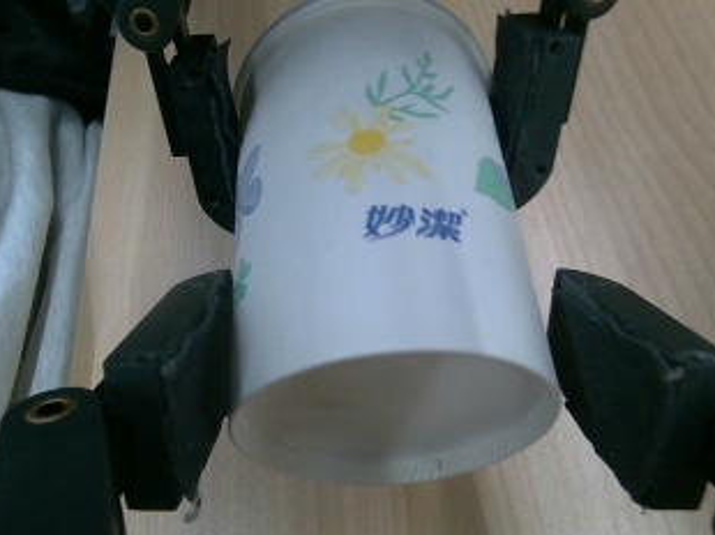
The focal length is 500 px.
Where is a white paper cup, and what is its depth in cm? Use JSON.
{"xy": [397, 383], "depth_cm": 6.7}
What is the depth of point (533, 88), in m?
0.10
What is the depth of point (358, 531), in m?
0.15
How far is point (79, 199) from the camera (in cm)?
22.7
